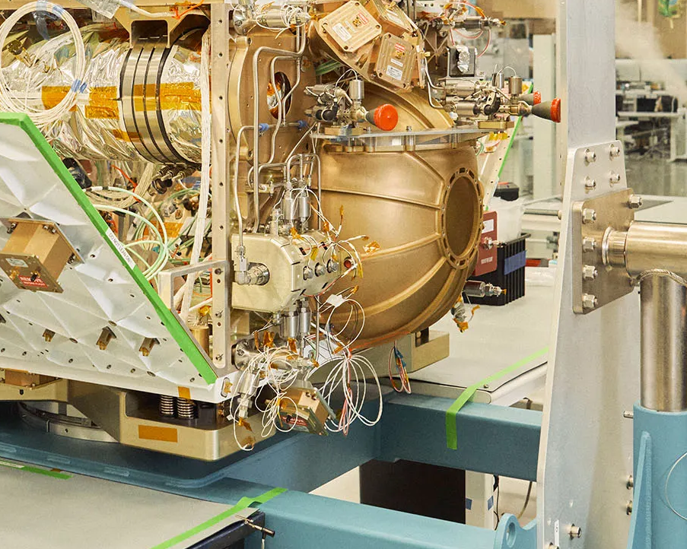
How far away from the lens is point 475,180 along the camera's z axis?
97.5 inches

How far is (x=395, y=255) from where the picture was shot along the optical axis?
2284 millimetres

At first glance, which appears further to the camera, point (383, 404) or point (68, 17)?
point (383, 404)

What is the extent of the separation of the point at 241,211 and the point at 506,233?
2.05 meters

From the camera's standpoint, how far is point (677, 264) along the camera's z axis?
1.81 meters

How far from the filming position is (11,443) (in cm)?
237

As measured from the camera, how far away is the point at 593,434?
194cm

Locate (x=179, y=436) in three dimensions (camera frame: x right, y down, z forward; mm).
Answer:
(-269, 264, 2168)

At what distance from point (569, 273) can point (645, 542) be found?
407 mm

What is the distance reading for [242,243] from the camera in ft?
6.83

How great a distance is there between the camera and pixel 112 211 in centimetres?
220

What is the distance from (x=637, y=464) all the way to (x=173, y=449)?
0.74m

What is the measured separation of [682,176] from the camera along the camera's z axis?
7.52m

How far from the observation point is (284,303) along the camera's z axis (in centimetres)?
206

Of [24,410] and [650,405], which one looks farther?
[24,410]

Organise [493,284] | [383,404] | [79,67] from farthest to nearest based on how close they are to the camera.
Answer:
[493,284] > [383,404] > [79,67]

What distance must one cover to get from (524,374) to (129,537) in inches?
49.6

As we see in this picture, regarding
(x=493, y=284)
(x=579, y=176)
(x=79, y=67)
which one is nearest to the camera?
(x=579, y=176)

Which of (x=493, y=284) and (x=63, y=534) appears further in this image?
(x=493, y=284)

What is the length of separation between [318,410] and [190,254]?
342 mm

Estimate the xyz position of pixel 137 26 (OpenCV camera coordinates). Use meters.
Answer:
(-0.35, -0.42, 2.21)

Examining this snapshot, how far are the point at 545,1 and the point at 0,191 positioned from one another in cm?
269

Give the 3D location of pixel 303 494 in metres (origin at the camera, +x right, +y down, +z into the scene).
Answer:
(-0.06, 0.35, 2.12)
